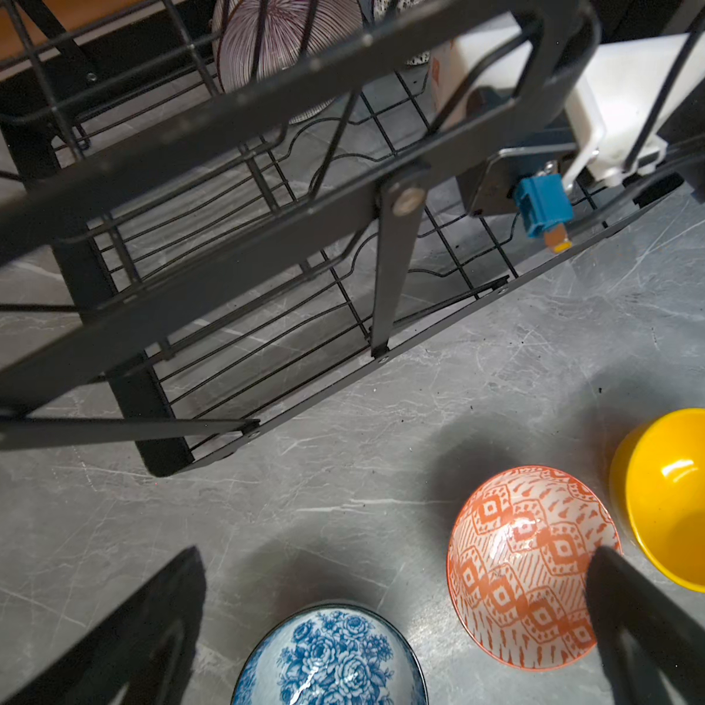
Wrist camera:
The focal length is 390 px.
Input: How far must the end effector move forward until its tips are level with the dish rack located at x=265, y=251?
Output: Roughly 1.7 cm
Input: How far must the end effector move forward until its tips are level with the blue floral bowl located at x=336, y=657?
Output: Roughly 9.9 cm
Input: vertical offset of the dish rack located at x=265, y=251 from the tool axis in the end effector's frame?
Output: Up 6.8 cm
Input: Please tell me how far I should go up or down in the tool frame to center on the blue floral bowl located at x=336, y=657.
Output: Down 22.6 cm
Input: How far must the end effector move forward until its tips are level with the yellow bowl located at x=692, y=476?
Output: Roughly 16.7 cm
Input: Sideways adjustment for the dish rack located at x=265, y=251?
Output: Left 2.6 cm
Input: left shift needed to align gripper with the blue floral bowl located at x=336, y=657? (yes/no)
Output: Yes
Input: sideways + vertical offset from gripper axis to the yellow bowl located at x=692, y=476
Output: Right 23.1 cm and down 13.5 cm
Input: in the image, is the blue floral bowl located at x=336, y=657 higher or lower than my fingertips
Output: Lower
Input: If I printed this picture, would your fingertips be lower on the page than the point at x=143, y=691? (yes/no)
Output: No
